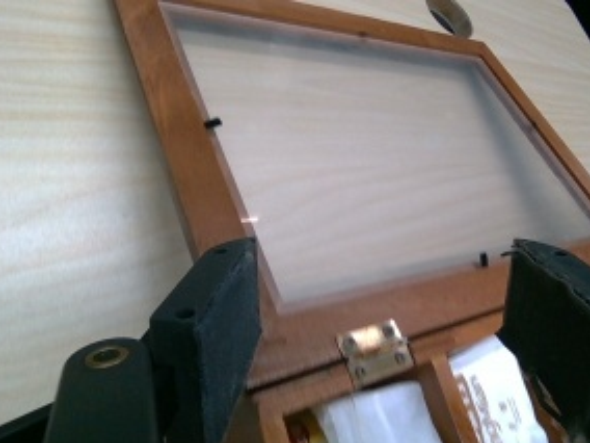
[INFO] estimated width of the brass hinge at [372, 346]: 1.6 cm
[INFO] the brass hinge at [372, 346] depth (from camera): 14.1 cm
